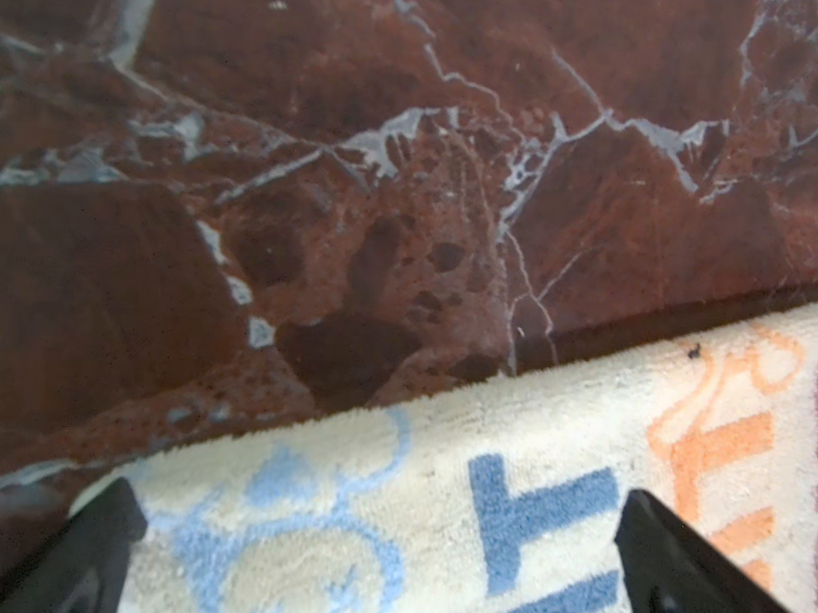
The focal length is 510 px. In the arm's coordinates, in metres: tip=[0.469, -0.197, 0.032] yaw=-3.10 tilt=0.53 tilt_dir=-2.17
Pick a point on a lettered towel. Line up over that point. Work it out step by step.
Lettered towel: pixel (396, 542)
Spot straight below the gripper: (342, 482)
Error right in the image ≈ 0.012 m
Error up in the image ≈ -0.015 m
Image right, in the arm's axes = (cos(yaw), sin(yaw)) = (cos(-3.10), sin(-3.10)) = (-0.999, -0.042)
Image up, in the arm's axes = (-sin(yaw), cos(yaw)) = (0.042, -0.999)
Move = error right × image right + error up × image up = 0.012 × (-0.999, -0.042) + (-0.015) × (0.042, -0.999) = (-0.013, 0.014) m
New position = tip + move = (0.469, -0.197) + (-0.013, 0.014) = (0.456, -0.183) m
Distance to move = √((-0.013)² + 0.014²) = 0.019 m
Lined up already (within 0.02 m)? 0.019 < 0.02, so yes
